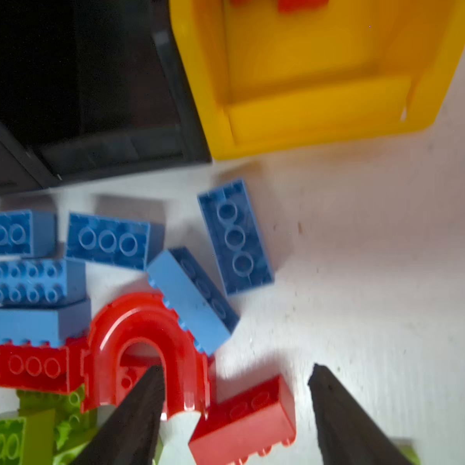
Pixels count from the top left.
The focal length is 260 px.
### After a quarter turn counterclockwise, is the arch located at column 135, row 318 below or above the loose red bricks located at column 243, row 419?
below

### If the loose red bricks located at column 243, row 419 were pushed toward the left edge of the photo, would it get horizontally farther from the arch located at column 135, row 318?
no

### A scanner reads this picture one horizontal line at a time, beginning with the top line. Which of the arch located at column 135, row 318 or the loose red bricks located at column 243, row 419 does it reach first?
the arch

